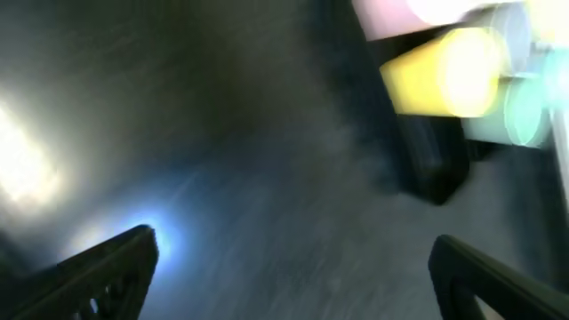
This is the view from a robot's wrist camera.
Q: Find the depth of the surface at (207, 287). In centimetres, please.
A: 24.2 centimeters
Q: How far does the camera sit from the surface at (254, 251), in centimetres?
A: 26.2 centimeters
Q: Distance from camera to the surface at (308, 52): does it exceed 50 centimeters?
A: No
